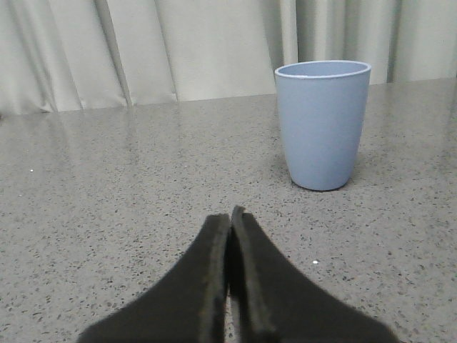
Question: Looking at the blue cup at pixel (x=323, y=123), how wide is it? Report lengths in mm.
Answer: The blue cup at pixel (x=323, y=123): about 68 mm.

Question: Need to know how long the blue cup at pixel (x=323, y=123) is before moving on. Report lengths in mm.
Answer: That's around 122 mm.

